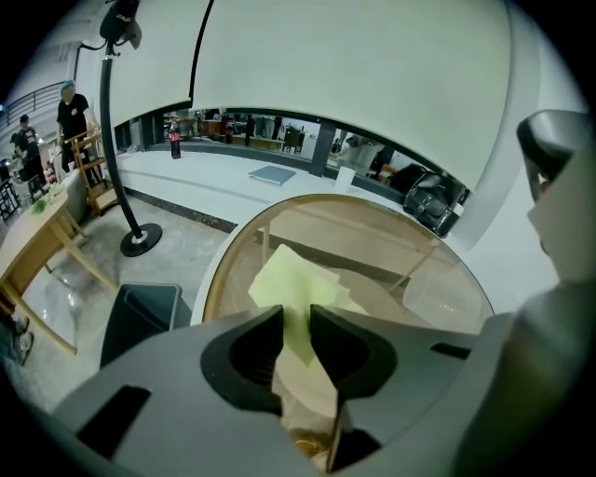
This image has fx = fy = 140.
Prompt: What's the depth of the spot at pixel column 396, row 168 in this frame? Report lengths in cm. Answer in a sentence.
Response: In this image, the depth of the spot at pixel column 396, row 168 is roughly 325.1 centimeters.

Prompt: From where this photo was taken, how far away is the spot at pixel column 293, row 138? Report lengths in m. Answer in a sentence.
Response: The camera is separated from the spot at pixel column 293, row 138 by 3.933 meters.

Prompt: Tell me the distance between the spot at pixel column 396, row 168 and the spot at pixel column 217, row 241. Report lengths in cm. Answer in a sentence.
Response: In the real scene, the spot at pixel column 396, row 168 and the spot at pixel column 217, row 241 are separated by 457.2 centimeters, point to point.

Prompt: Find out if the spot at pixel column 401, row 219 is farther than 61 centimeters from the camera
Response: no

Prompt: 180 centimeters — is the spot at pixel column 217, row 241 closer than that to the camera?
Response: yes

